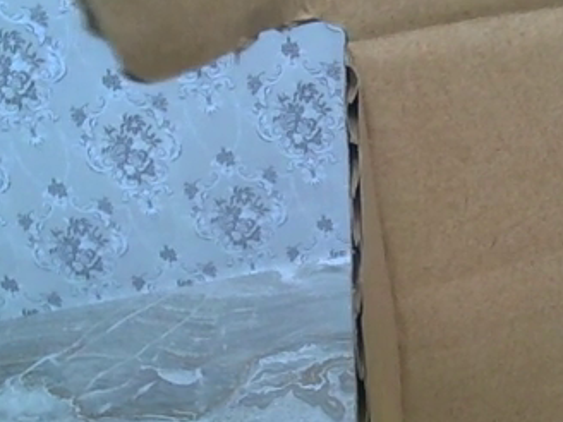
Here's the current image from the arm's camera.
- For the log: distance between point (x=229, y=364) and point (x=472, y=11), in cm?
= 33.6
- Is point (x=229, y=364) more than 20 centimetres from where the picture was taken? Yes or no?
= yes
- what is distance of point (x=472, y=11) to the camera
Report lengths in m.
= 0.085
